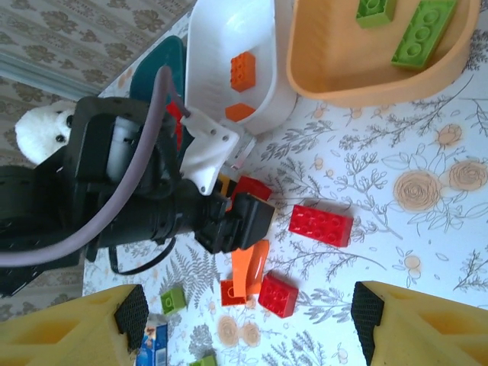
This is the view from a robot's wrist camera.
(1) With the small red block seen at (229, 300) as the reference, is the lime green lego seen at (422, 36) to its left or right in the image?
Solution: right
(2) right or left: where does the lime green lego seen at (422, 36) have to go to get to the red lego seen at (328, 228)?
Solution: left
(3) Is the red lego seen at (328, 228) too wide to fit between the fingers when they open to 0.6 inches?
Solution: Yep.
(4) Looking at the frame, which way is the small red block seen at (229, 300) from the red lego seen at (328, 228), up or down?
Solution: down
